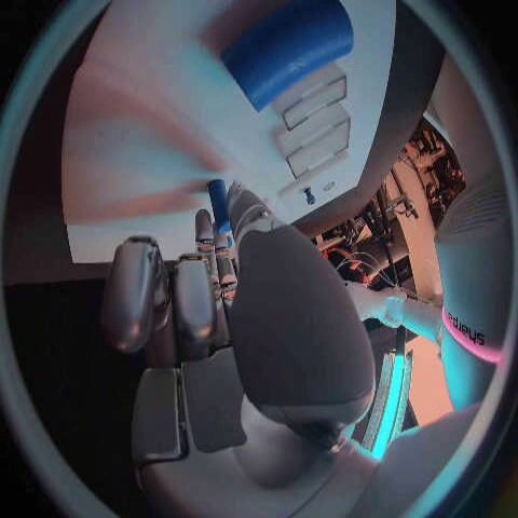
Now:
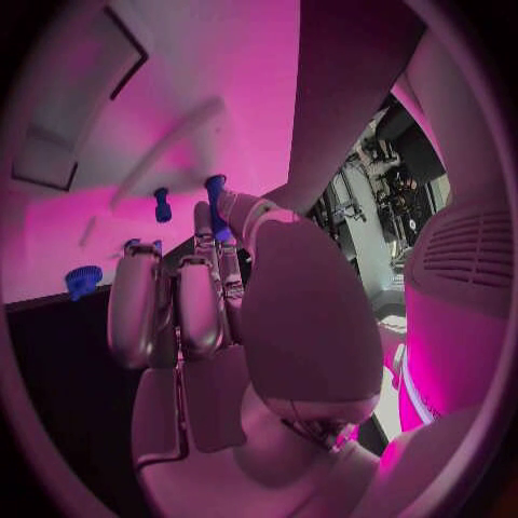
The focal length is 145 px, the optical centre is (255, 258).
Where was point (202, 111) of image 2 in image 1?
[339, 156]
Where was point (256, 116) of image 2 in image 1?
[355, 156]
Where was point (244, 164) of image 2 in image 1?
[342, 177]
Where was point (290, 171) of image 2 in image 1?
[360, 178]
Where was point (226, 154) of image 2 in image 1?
[339, 173]
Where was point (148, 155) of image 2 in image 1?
[313, 171]
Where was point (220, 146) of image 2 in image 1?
[339, 170]
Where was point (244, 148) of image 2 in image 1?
[346, 170]
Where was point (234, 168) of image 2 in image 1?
[338, 180]
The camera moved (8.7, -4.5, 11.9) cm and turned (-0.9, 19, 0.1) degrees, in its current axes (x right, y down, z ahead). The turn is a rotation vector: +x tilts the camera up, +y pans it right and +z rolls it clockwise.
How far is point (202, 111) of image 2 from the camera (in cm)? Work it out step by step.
In image 1: (339, 156)
Lens distortion: too large to triangulate
Depth by eye ≈ 6.4 cm
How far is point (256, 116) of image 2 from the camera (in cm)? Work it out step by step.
In image 1: (355, 156)
Lens distortion: too large to triangulate
Depth by eye ≈ 8.5 cm
